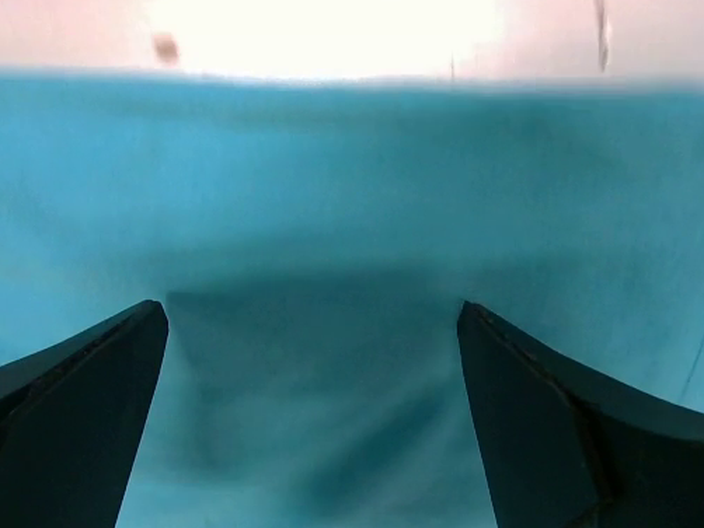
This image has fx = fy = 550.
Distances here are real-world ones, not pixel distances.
For the log: distance between point (58, 90) and point (192, 322)? No need to be exact. -> 3 inches.
How long would a straight line from point (283, 405) to point (415, 112) be? No need to be exact. -> 4 inches.
In this picture, how far from the camera is point (58, 90)? No need to be exact. -> 6 inches.
For this photo, is point (283, 405) or point (111, 25) closer to the camera? -> Point (111, 25).
